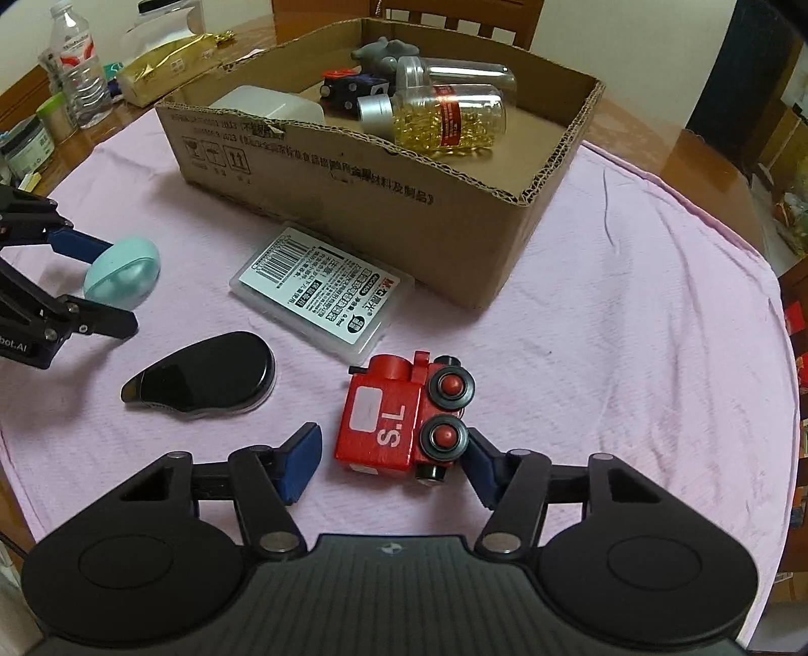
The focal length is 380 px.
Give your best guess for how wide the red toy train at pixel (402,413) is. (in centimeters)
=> 4.5 cm
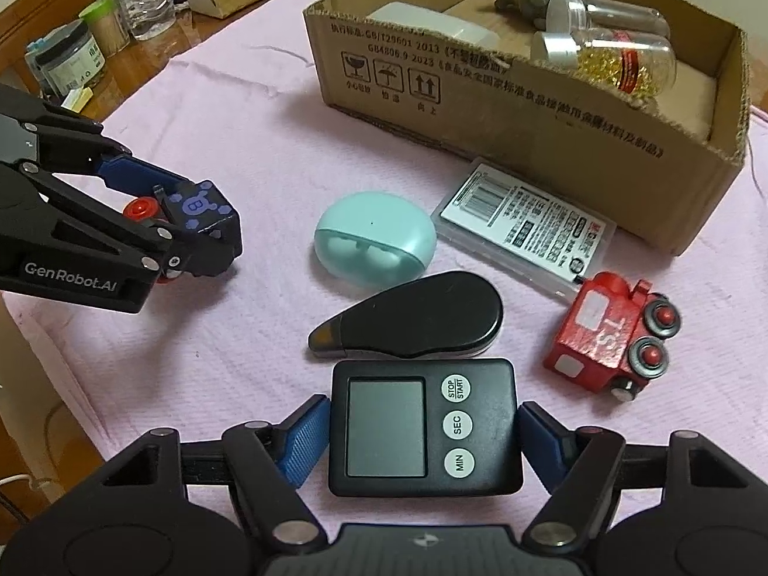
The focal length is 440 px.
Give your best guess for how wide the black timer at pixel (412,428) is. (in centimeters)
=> 6.0 cm
